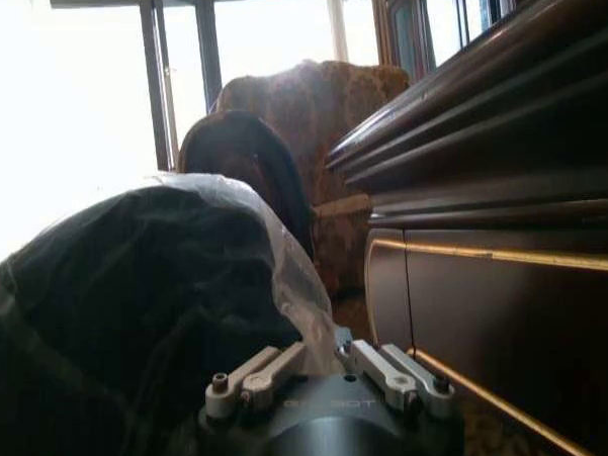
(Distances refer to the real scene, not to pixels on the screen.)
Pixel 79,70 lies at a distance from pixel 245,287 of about 375.0 centimeters.
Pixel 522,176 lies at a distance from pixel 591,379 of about 10.8 centimeters.
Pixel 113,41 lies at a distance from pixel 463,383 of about 380.8 centimeters.
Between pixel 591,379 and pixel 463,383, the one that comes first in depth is pixel 591,379.
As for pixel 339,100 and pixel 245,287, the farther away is pixel 339,100.
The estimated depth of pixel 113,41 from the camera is 319.7 centimeters.
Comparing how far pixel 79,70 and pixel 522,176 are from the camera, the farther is pixel 79,70.
